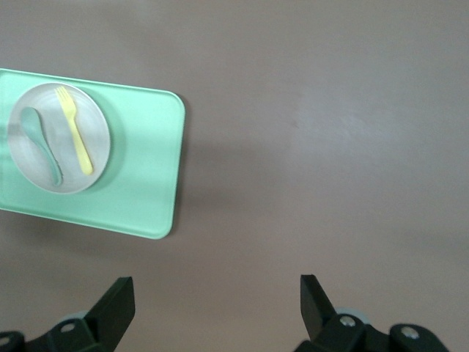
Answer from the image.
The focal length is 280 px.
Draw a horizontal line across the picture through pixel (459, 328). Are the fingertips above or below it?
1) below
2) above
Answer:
2
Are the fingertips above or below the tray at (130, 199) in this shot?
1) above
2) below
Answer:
2
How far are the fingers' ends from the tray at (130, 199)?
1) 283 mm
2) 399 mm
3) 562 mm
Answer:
2
